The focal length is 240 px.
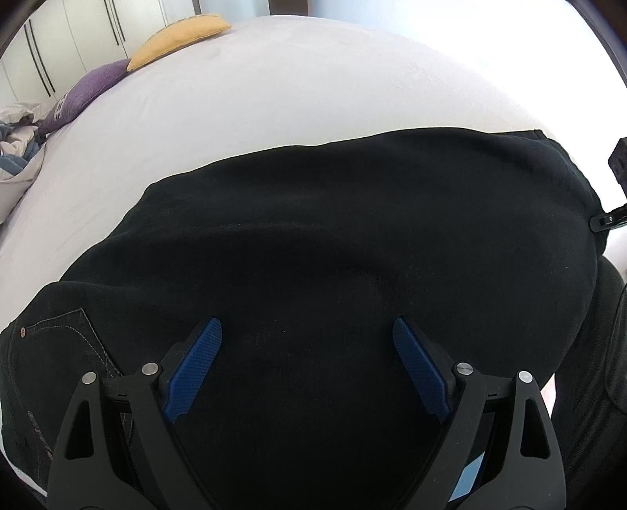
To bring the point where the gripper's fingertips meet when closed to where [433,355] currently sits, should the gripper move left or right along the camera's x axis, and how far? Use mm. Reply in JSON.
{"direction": "right", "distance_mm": 48}

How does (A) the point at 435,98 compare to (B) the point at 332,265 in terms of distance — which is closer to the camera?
(B) the point at 332,265

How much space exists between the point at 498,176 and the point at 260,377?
22.9 cm

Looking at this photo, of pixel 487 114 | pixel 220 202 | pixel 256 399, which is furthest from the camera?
pixel 487 114

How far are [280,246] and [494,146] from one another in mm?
214

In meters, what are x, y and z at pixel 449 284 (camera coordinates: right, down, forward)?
(0.078, 0.017, 0.119)

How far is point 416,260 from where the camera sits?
0.413 feet

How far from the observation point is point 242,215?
0.142 metres

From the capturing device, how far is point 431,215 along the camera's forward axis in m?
0.137

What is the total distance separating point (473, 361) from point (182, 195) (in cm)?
22.7

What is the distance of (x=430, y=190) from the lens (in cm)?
14.5

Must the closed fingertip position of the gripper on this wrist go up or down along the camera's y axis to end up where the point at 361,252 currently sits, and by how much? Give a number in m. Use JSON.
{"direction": "up", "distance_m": 0.036}

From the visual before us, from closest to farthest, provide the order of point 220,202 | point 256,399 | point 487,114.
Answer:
point 256,399
point 220,202
point 487,114

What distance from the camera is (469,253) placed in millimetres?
125

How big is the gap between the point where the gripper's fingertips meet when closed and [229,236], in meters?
0.065

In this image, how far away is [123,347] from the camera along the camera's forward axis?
11.4cm

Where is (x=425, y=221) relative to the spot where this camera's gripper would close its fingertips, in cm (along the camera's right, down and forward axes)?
(7.0, -5.5, 0.4)

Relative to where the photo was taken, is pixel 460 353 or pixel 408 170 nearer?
pixel 460 353

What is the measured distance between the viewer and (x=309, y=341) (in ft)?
0.371

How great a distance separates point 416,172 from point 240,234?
0.125 m

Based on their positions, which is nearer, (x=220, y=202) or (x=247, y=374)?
(x=247, y=374)

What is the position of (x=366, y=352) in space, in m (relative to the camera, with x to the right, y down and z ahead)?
(0.027, 0.047, 0.109)

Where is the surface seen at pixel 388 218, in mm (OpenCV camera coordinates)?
(46, -21, 136)

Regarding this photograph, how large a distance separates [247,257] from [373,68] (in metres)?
0.355

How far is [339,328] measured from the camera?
0.376 feet

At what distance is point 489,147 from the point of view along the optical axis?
0.531 ft

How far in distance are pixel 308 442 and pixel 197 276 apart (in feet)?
0.359
